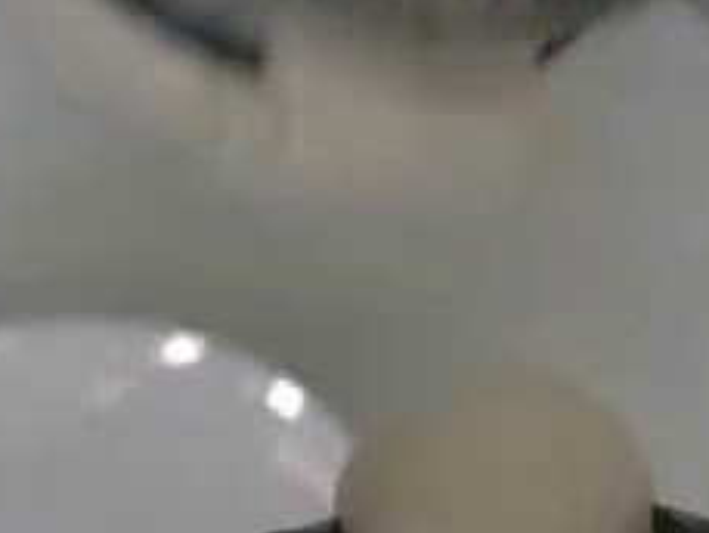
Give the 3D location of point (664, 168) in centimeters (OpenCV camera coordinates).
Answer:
(18.1, -5.7, 58.5)

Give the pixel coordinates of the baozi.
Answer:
(500,488)

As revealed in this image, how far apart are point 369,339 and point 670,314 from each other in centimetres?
18.6

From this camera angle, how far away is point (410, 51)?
0.31m

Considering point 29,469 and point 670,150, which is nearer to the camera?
point 29,469

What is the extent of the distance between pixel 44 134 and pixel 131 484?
0.517 ft

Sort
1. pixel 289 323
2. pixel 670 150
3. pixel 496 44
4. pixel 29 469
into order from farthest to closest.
pixel 670 150 → pixel 289 323 → pixel 29 469 → pixel 496 44

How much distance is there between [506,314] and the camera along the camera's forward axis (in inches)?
21.34

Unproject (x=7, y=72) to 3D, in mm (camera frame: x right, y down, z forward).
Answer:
(-148, -83, 464)

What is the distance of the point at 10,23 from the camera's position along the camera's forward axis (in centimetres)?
46.0

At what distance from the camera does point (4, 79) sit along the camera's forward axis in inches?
18.24

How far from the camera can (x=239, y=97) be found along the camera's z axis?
35.2cm

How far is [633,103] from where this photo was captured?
0.58m

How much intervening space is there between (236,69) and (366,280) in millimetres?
198

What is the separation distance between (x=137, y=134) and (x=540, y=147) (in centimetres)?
21.3

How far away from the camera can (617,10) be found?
322mm

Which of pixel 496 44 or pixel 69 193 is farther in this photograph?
pixel 69 193

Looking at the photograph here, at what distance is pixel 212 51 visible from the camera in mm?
334
